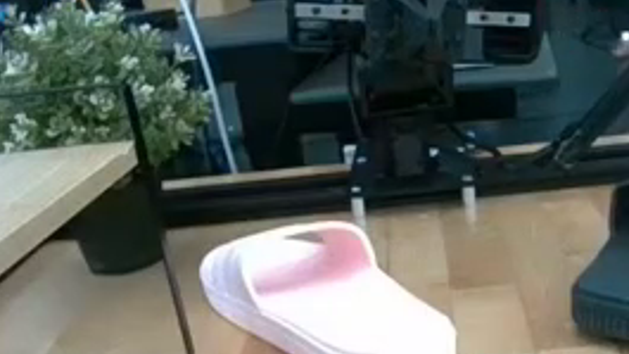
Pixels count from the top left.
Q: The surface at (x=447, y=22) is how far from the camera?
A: I'd estimate 56.2 centimeters.
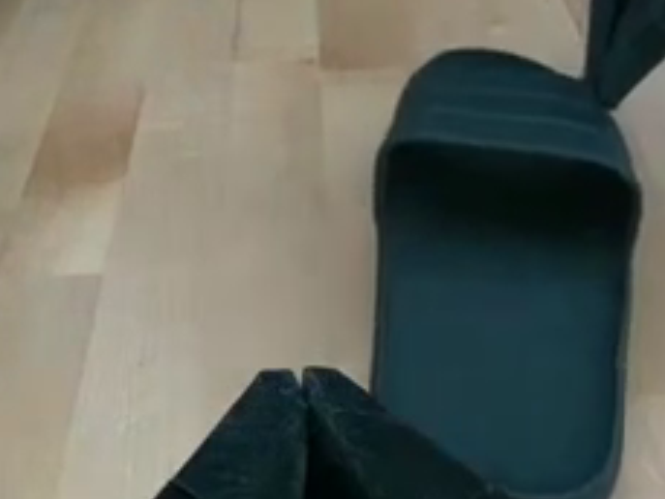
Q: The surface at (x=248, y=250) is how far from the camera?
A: I'd estimate 39.8 centimeters.
